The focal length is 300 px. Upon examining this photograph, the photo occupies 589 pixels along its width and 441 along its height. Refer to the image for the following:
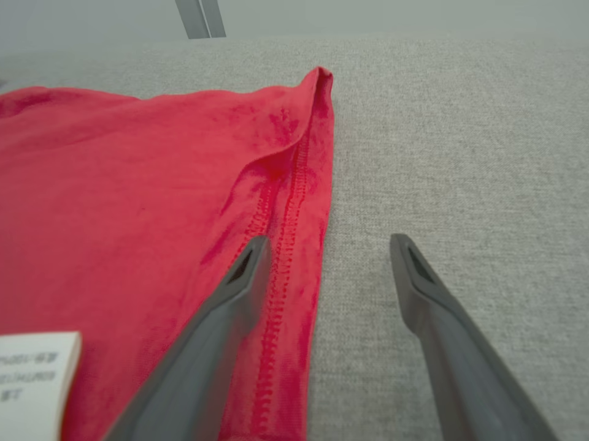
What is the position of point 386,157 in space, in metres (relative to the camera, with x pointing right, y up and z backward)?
(0.045, 0.031, -0.147)

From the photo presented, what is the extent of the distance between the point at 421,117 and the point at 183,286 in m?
0.149

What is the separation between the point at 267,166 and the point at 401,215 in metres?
0.063

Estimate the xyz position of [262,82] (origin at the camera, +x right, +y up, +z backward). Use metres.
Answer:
(-0.021, 0.093, -0.206)

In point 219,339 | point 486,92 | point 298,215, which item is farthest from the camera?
point 486,92

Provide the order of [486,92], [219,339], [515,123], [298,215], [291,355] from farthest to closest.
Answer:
[486,92], [515,123], [298,215], [291,355], [219,339]

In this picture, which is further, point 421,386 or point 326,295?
point 326,295

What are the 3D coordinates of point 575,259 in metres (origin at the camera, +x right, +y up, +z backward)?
(0.106, -0.015, -0.104)

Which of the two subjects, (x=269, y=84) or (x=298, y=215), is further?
(x=269, y=84)

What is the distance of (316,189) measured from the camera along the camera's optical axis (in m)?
0.131

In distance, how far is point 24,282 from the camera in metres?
0.112

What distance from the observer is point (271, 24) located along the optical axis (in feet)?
1.832

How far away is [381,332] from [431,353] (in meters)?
0.026

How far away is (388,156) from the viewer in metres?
0.147

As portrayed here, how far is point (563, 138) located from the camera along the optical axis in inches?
5.84

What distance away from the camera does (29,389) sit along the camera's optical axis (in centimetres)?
7.9

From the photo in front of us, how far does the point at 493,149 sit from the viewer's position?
14.6cm

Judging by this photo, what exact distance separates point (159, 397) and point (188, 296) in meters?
0.048

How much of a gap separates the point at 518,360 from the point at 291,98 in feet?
0.490

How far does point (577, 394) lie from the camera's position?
7.9cm

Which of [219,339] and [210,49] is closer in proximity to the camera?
[219,339]

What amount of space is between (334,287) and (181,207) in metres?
0.072

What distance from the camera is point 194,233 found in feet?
0.399
